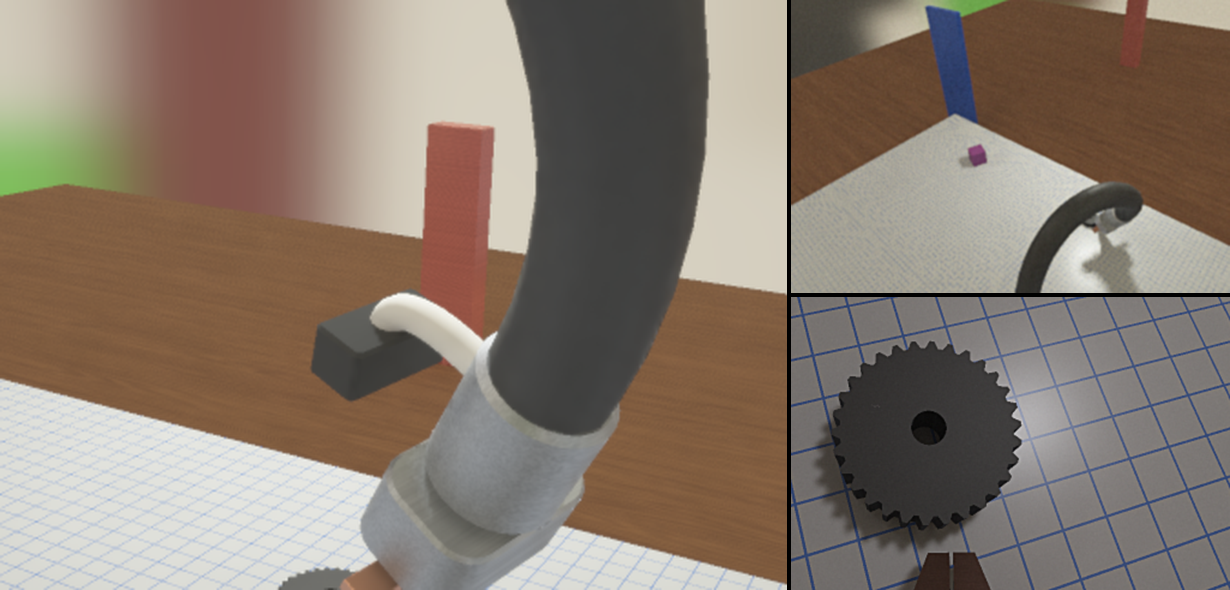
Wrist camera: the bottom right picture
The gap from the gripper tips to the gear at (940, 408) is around 3.9 cm.
